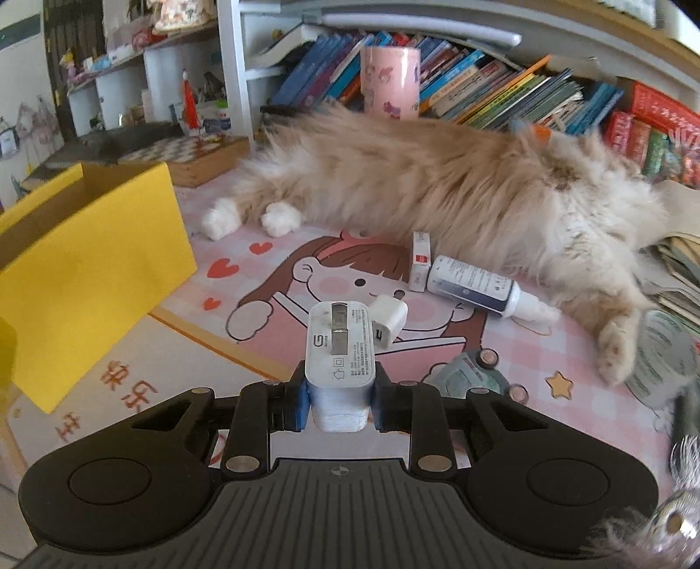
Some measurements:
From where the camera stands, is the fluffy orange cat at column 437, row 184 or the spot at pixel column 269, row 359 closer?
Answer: The spot at pixel column 269, row 359 is the nearer one.
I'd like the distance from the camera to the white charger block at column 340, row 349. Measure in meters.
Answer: It's 0.11 meters away.
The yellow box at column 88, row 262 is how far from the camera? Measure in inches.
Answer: It's about 8 inches away.
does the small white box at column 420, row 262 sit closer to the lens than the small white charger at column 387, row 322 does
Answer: nope
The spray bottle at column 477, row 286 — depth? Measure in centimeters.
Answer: Somewhere near 24 centimeters.
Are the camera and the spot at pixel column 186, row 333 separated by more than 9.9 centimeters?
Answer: yep
